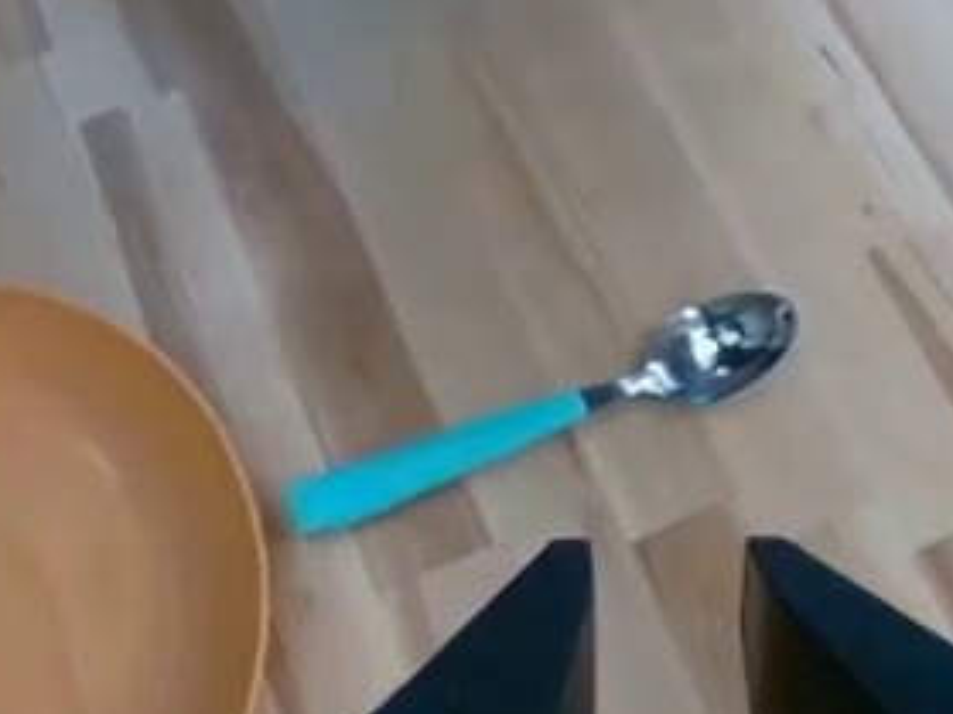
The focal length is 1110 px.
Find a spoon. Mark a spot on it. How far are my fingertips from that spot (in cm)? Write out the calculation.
Where the fingertips would meet: at (680, 585), depth ≈ 10.9 cm
Spoon: at (715, 346), depth ≈ 41.7 cm
Ahead = object depth - fingertip depth = 41.7 - 10.9 = 30.8 cm
Right of the fingertips ≈ 4.3 cm
Down from the fingertips ≈ -3.7 cm
Total distance = √(ahead² + right² + down²) = √(30.8² + 4.3² + (-3.7)²) = 31.3 cm
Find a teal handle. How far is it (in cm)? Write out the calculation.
Location: (374, 483)
Edge pixels: (291, 515), (587, 410)
Apparent size = √((587 - 291)² + (515 - 410)²) = 314 px
Physical size ≈ 11.1 cm
Distance from the camera = focal length · physical size / apparent size = 1110 · 11.1 / 314 = 39.2 cm
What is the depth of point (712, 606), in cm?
38.8
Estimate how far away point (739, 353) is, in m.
0.42
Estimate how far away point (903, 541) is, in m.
0.40
